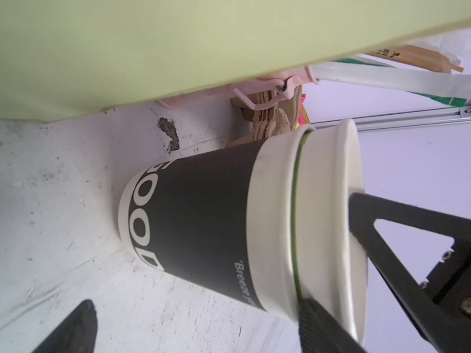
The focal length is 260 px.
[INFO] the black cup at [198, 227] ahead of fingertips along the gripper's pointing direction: 3.3 centimetres
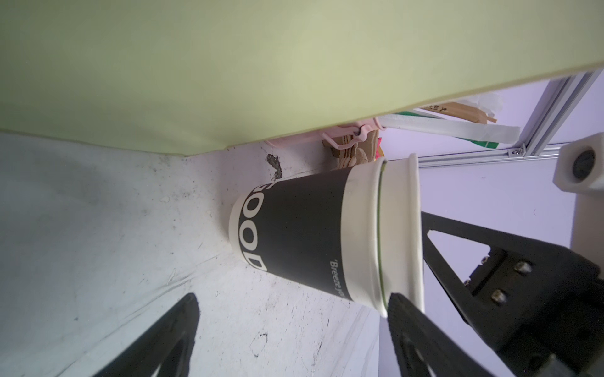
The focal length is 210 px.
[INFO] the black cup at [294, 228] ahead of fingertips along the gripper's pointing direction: 3.9 centimetres
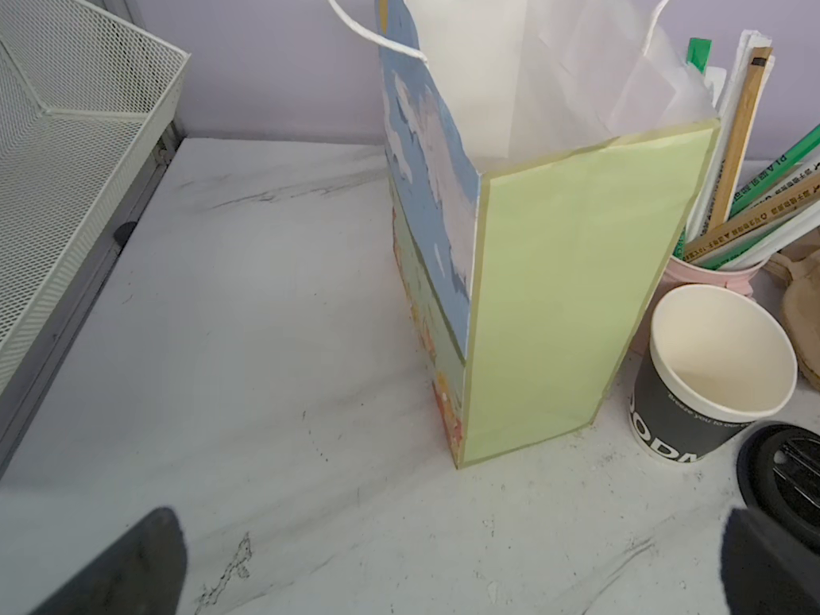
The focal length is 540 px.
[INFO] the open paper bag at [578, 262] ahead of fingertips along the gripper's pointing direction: 15.8 centimetres
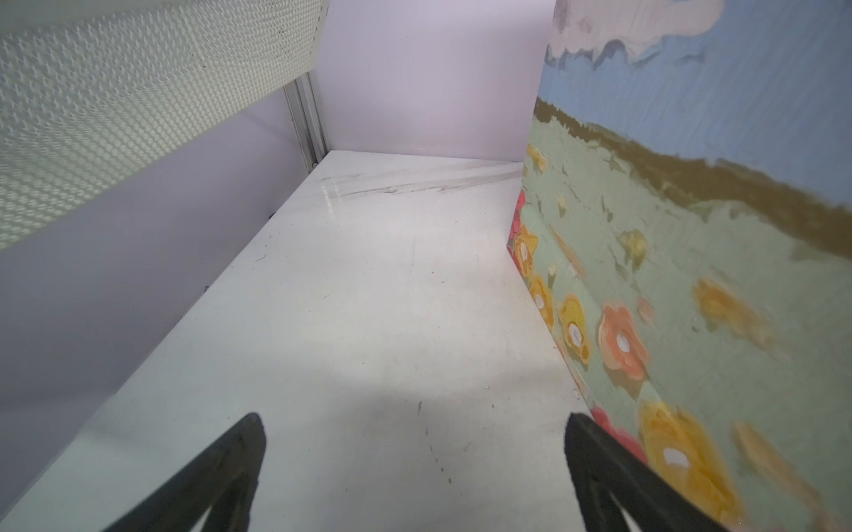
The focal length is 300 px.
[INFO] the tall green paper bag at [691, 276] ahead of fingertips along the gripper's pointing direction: 2.9 centimetres
